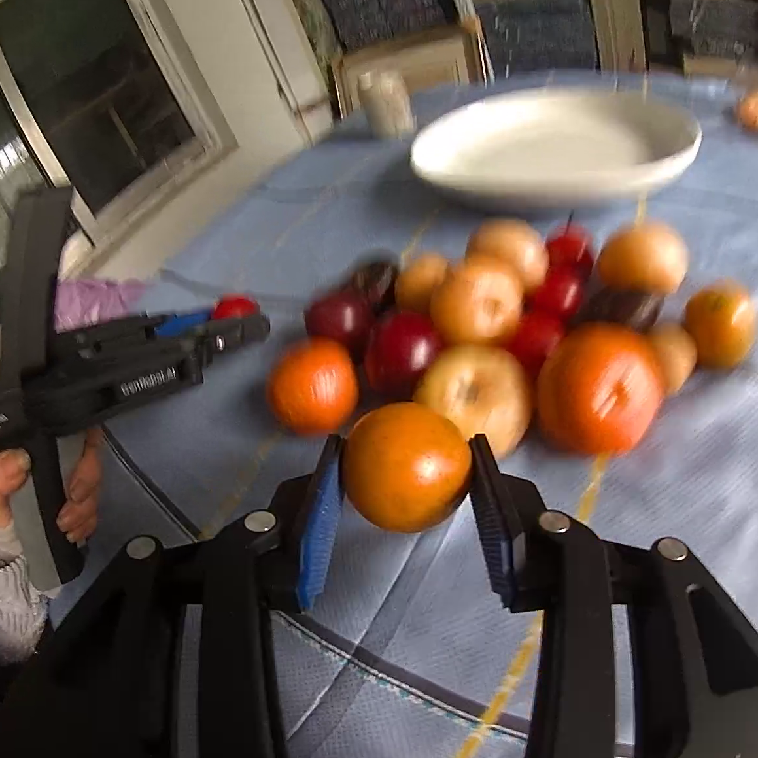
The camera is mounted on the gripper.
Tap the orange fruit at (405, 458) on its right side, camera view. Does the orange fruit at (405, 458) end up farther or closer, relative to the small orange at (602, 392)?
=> farther
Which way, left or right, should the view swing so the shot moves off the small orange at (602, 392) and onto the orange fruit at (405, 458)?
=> left
